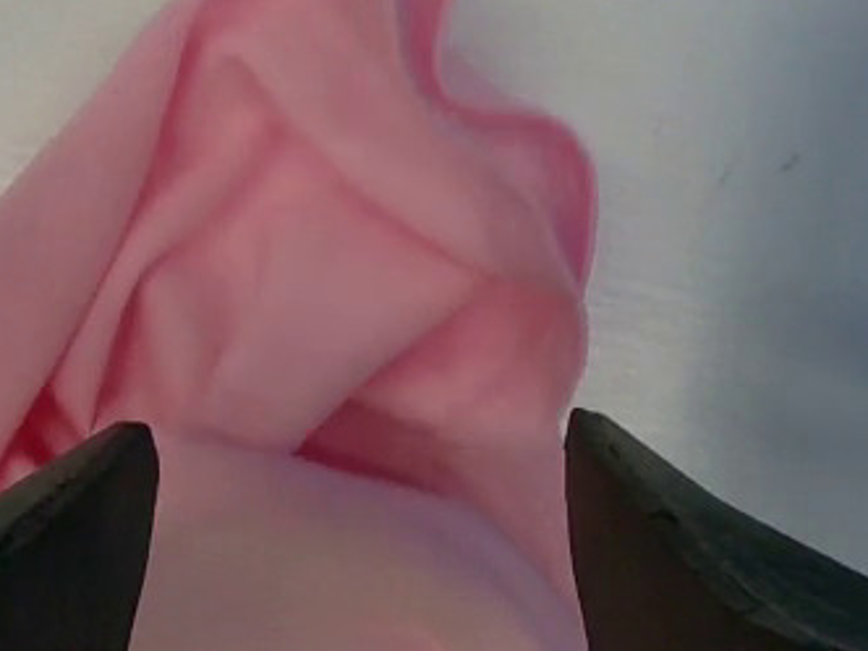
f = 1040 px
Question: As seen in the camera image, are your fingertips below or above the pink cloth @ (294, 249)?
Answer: below

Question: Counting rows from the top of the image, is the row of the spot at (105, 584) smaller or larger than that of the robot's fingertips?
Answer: larger

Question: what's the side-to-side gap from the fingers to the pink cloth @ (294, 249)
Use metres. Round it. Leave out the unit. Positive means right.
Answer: -0.02

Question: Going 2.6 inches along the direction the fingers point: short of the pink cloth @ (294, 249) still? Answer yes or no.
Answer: yes

